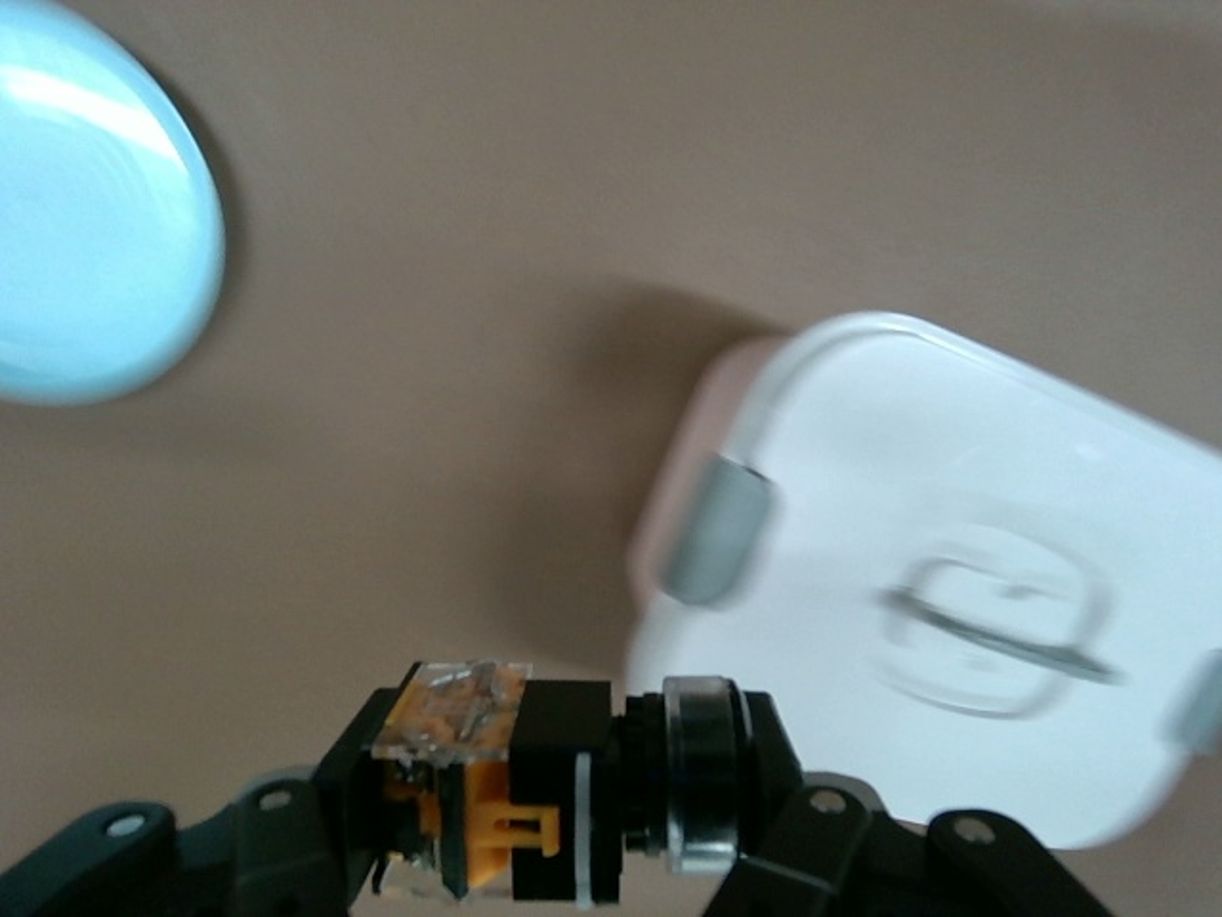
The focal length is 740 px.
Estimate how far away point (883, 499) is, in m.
0.344
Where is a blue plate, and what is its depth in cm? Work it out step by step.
Pixel: (86, 230)
Edges: (112, 41), (112, 396)
Span in the image = 396 − 41 = 355 px
Physical span ≈ 17.5 cm
Distance = focal length × physical span ÷ span in the image = 740 × 17.5 ÷ 355 = 36.5 cm
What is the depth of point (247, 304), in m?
0.405
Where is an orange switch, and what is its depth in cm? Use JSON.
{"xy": [499, 795], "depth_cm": 12.5}
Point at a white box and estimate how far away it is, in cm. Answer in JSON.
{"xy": [953, 574], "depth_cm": 36.3}
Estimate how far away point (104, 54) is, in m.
0.350
